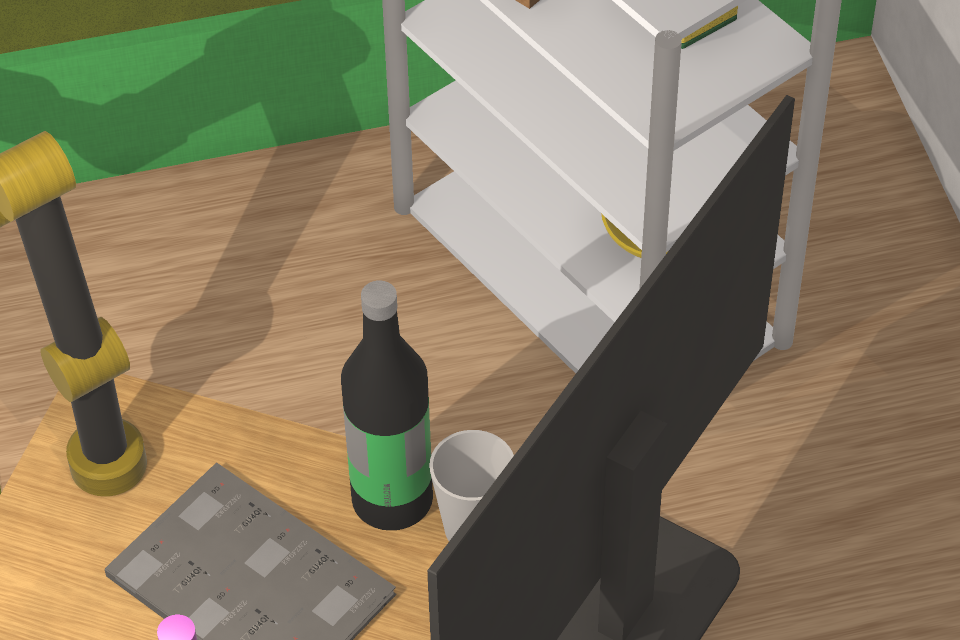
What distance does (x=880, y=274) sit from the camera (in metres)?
2.52

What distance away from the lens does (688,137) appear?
82.42 inches

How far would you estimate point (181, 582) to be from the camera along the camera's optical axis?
7.498 ft

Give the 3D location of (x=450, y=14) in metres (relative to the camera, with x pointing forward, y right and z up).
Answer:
(2.364, -0.028, 0.285)

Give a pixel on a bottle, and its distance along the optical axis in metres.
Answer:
(386, 419), 2.196 metres

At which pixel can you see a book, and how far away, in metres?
(247, 569), 2.293 metres

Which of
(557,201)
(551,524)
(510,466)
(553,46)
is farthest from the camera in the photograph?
(557,201)

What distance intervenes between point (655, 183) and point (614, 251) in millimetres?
265

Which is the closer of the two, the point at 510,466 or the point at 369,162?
the point at 510,466

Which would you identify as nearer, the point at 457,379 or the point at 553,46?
the point at 553,46

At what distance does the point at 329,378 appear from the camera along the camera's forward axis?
2442mm

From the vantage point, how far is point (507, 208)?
2.39 m

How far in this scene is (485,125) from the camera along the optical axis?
2.45 meters

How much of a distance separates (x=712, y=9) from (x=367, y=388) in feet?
1.48

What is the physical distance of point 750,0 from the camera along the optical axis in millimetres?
2186

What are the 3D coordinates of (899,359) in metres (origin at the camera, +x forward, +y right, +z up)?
(2.450, 0.406, -0.038)

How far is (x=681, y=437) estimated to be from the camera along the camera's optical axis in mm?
2224

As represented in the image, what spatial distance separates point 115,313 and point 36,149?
431mm

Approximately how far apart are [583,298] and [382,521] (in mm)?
326
